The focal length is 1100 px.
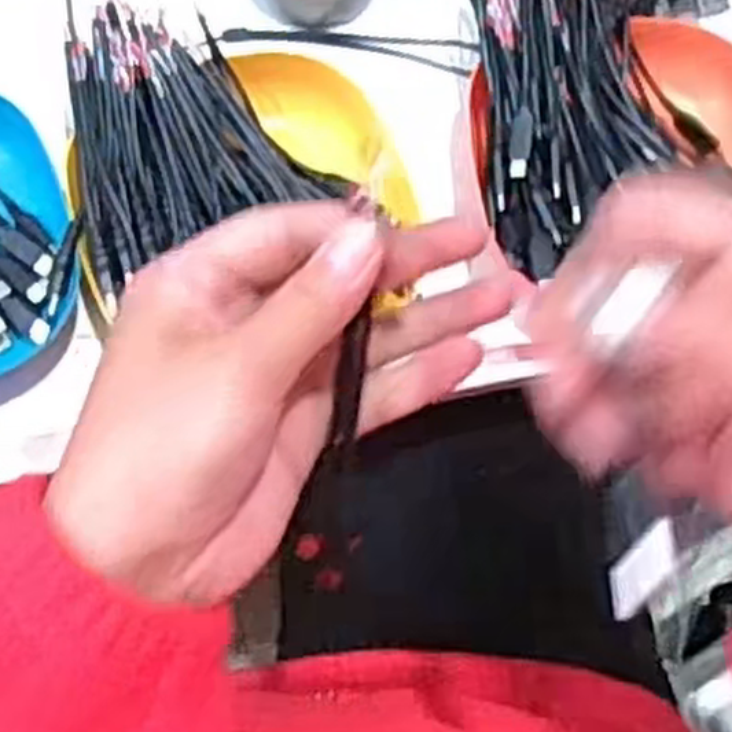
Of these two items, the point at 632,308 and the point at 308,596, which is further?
the point at 308,596

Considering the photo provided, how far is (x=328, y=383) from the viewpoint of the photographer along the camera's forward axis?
33.6 cm

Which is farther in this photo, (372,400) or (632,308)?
(372,400)

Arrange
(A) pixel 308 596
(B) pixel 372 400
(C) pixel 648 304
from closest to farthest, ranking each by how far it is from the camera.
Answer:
(C) pixel 648 304 < (B) pixel 372 400 < (A) pixel 308 596

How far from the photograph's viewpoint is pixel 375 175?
46.3 cm

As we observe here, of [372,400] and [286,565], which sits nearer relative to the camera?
[372,400]

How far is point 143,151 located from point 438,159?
138 millimetres

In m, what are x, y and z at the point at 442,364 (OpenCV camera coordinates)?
(0.022, -0.001, 0.336)

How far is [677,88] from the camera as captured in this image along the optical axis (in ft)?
1.658

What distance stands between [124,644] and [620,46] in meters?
0.347

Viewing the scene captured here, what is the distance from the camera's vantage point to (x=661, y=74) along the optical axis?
1.652 ft

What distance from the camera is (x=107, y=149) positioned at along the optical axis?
1.433 ft

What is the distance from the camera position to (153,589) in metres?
0.280

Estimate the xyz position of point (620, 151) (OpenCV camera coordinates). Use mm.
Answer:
(105, -91, 473)

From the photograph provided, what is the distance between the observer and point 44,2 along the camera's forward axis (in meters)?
0.437

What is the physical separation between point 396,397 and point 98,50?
21.5 cm

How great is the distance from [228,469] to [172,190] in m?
0.184

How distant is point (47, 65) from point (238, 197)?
9.9 cm

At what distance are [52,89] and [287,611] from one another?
293mm

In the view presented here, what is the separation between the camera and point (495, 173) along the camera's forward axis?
0.464 metres

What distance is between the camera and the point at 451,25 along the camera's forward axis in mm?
520

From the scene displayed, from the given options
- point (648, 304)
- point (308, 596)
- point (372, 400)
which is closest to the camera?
point (648, 304)

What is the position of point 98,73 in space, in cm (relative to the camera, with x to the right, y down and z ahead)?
(-11.2, -12.3, 44.1)
